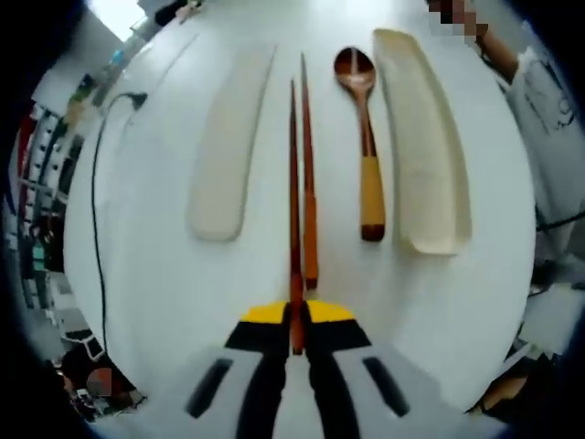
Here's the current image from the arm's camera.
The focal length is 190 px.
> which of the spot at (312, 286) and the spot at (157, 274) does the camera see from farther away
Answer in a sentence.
That would be the spot at (157, 274).
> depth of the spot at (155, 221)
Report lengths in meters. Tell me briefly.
Depth: 0.157 metres.
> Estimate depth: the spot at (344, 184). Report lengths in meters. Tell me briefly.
Depth: 0.128 metres.
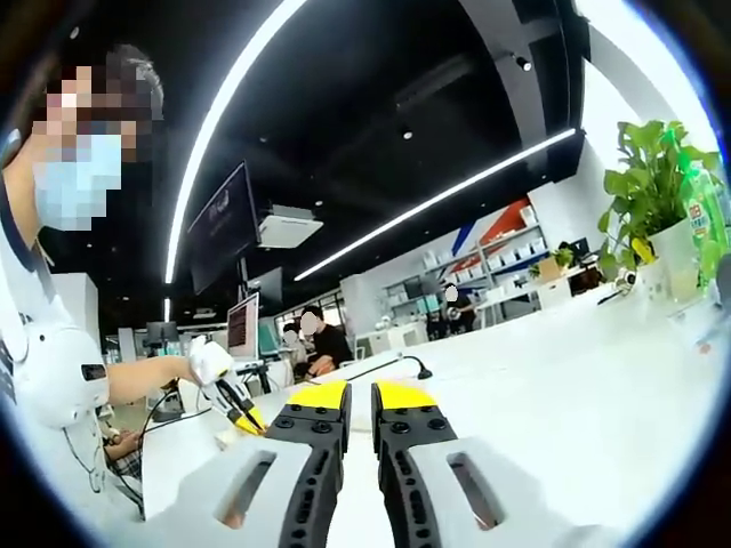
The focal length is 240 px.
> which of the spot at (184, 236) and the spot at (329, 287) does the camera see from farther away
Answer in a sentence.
That would be the spot at (329, 287).
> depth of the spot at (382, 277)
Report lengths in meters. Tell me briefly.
Depth: 5.968 metres.
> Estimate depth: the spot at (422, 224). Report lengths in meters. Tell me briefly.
Depth: 4.787 metres.
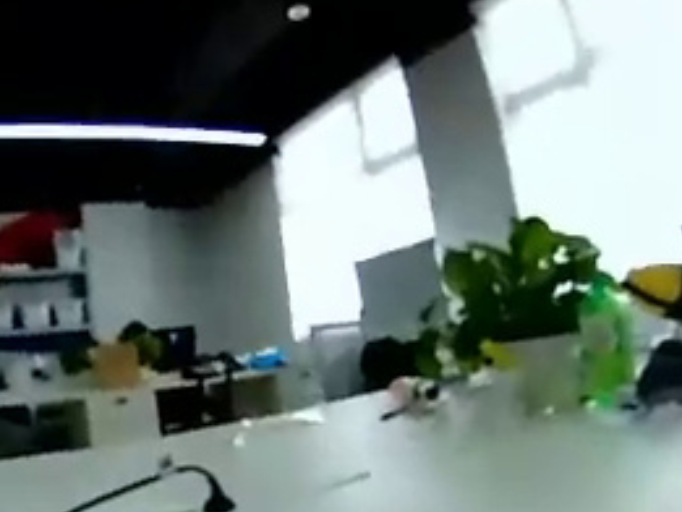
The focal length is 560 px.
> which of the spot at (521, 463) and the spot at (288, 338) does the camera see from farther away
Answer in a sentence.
That would be the spot at (288, 338).
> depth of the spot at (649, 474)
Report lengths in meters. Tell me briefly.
Depth: 0.481 metres.
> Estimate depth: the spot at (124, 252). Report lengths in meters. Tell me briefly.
Depth: 5.029 metres.
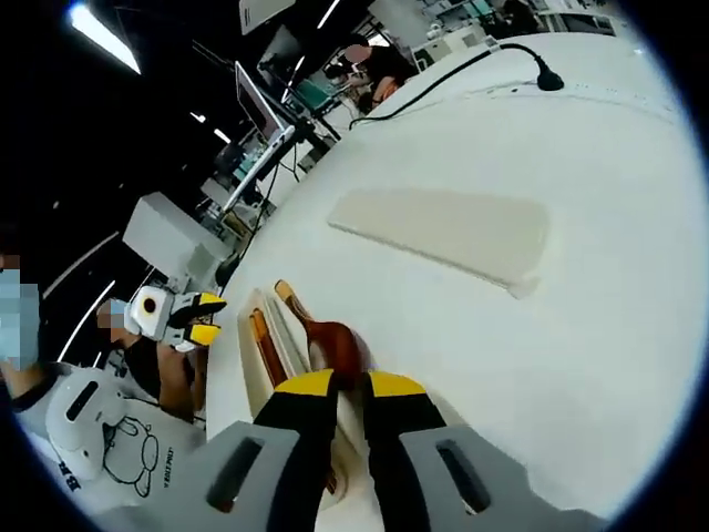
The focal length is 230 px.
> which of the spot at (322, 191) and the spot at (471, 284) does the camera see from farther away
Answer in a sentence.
That would be the spot at (322, 191).
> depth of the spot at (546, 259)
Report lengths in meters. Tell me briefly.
Depth: 0.085 metres.
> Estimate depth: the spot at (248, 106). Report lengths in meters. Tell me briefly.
Depth: 0.576 metres.
